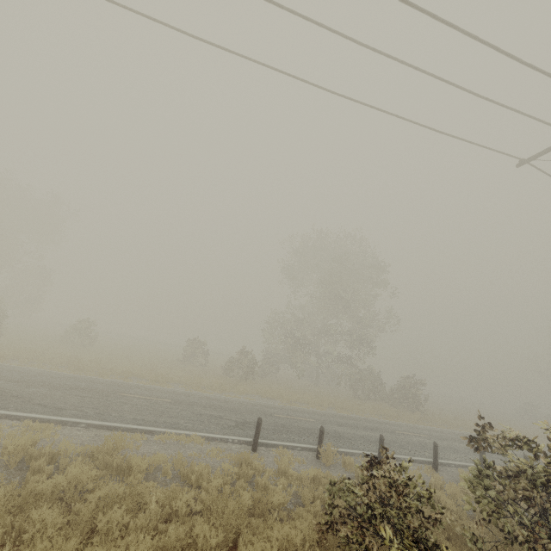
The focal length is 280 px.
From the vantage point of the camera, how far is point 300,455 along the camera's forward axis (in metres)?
10.0

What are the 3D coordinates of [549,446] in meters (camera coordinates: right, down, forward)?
(5.29, 3.30, 5.31)

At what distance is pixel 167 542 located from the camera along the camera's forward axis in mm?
4566

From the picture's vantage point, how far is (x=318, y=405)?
20766 millimetres

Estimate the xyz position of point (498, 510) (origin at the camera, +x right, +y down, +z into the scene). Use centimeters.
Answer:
(427, 450, 526)

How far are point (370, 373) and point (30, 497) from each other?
28191 mm

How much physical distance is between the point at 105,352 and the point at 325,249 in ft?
83.1

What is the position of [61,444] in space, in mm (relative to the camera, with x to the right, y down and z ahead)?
(-4893, 3869, 6301)

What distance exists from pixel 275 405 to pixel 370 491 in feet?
40.8

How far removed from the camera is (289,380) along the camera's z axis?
3130 cm

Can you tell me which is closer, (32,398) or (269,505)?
(269,505)

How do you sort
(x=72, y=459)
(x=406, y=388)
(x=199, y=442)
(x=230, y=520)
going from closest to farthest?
(x=230, y=520) < (x=72, y=459) < (x=199, y=442) < (x=406, y=388)

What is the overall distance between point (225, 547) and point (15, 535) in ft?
11.1

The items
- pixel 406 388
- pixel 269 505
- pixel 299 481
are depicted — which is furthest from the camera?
pixel 406 388

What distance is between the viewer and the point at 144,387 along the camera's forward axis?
14695 mm

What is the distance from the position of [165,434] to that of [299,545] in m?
5.90

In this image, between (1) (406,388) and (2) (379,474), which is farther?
(1) (406,388)

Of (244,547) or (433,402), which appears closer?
(244,547)

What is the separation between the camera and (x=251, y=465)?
792 centimetres

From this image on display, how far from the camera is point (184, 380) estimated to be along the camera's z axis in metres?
20.4

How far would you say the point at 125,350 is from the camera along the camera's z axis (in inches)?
1138

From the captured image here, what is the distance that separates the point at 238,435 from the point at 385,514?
6451 millimetres

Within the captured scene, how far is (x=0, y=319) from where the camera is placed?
913 inches
